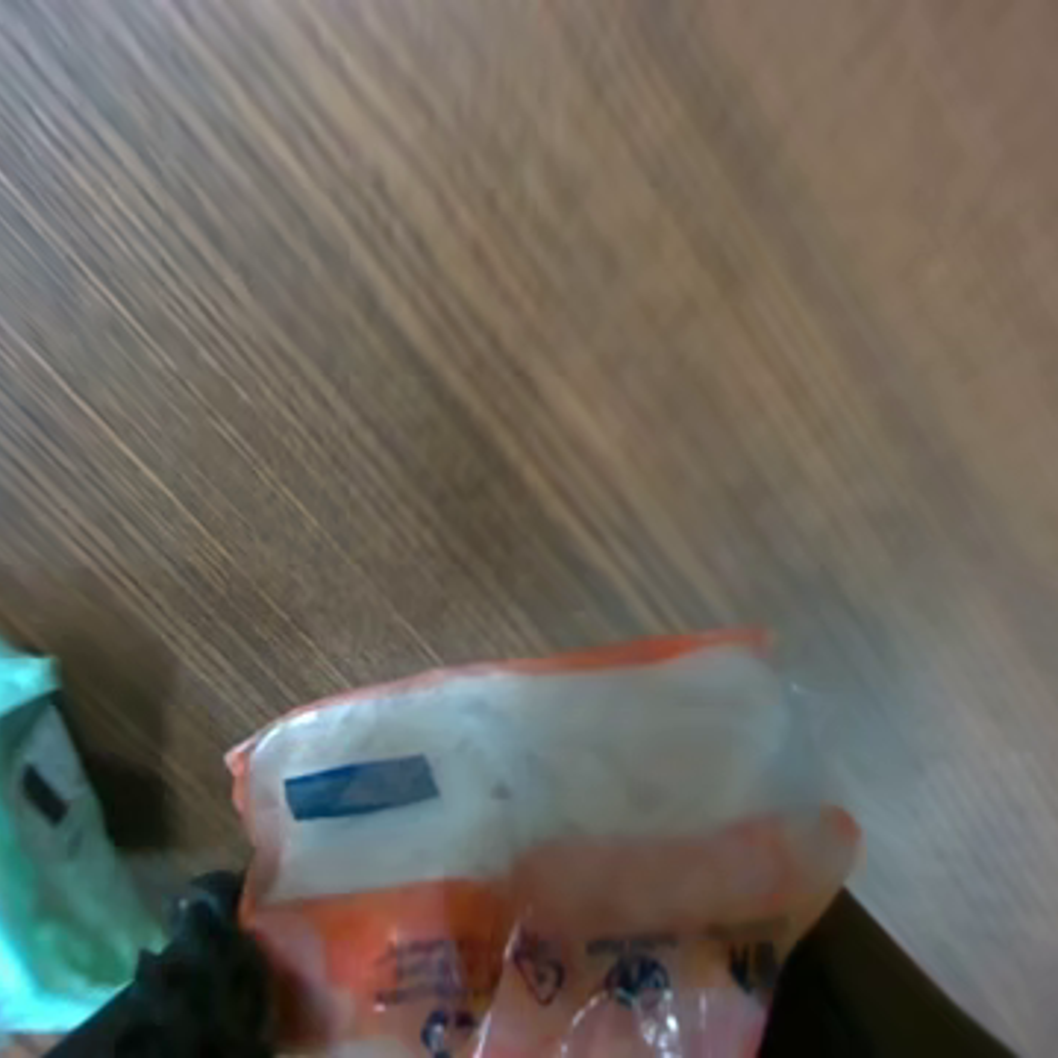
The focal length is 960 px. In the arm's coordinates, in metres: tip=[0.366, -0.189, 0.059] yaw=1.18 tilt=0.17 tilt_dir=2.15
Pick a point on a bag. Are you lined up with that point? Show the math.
Bag: at (553, 833)
Where the gripper would land: (495, 591)
Offset right in the picture ≈ 0.000 m
Offset up in the picture ≈ 0.019 m (as if seen from straight overhead; perspective puts the point's pixel below the landing spot)
Picture right, in the arm's axes = (cos(yaw), sin(yaw)) = (cos(1.18), sin(1.18)) = (0.381, 0.925)
Picture up, in the arm's axes = (-sin(yaw), cos(yaw)) = (-0.925, 0.381)
Move = offset right × picture right + offset up × picture up = 0.000 × (0.381, 0.925) + 0.019 × (-0.925, 0.381) = (-0.018, 0.007) m
Goal = tip + move = (0.366, -0.189) + (-0.018, 0.007) = (0.348, -0.182) m
Distance to move = √((-0.018)² + 0.007²) = 0.019 m
Lined up (within 0.02 m)? 0.019 < 0.02, so yes
